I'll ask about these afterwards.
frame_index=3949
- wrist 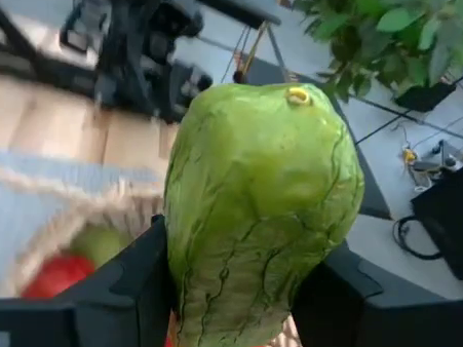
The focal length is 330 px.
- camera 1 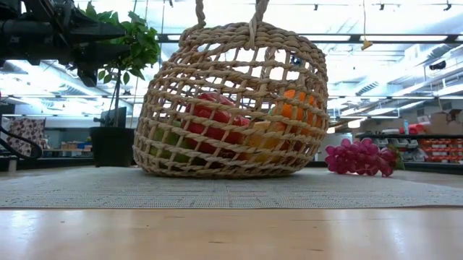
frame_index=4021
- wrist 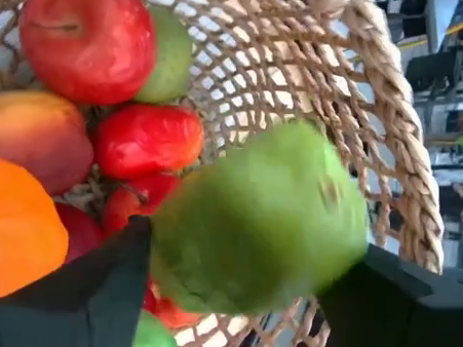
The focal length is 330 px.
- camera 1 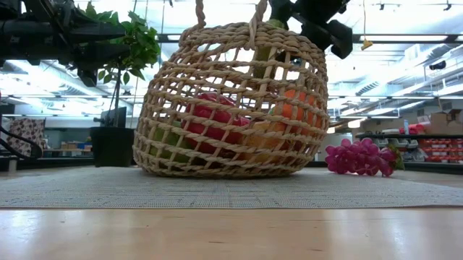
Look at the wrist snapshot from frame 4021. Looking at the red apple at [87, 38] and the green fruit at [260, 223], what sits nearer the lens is the green fruit.
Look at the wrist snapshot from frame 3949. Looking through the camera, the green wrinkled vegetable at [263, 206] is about 65 mm away.
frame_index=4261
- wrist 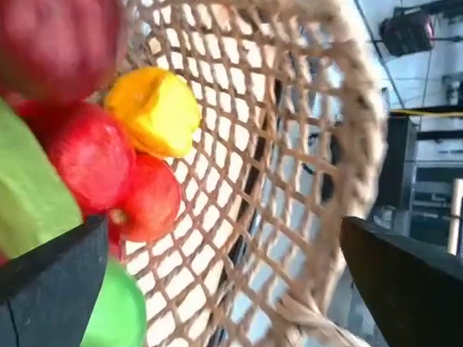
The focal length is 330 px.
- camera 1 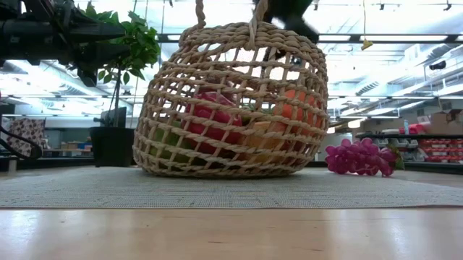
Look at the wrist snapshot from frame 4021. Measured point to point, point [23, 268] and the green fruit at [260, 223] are 106 mm apart.
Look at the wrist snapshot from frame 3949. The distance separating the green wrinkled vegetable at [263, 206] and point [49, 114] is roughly 560 mm.
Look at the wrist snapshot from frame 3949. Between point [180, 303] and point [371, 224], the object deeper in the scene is point [371, 224].
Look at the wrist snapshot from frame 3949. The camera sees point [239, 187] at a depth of 65 mm.
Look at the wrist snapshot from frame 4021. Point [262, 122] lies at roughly 342 mm from the camera.
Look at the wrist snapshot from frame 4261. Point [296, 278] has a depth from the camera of 201 mm.
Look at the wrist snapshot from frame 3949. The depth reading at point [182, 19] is 367 mm.
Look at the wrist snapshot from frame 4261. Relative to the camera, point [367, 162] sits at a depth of 167 mm.
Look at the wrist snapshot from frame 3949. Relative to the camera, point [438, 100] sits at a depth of 3652 mm.
